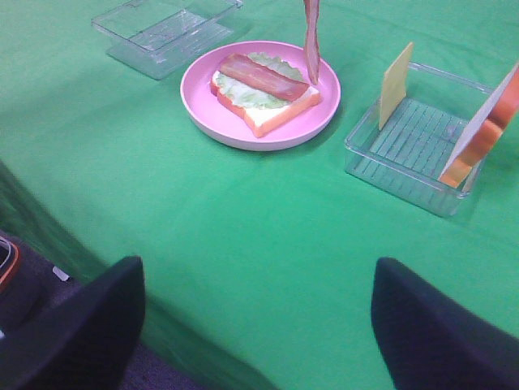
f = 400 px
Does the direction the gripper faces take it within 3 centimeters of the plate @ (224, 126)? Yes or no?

no

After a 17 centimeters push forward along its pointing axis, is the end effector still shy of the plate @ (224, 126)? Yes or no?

yes

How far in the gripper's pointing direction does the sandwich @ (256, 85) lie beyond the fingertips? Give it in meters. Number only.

0.425

